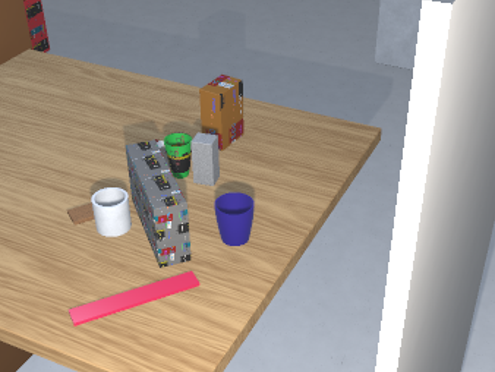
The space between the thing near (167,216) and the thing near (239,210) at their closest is 2.0 in.
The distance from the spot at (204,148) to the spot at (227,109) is 5.2 in.
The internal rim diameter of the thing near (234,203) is 2.2 in.
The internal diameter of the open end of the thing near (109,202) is 1.9 in.
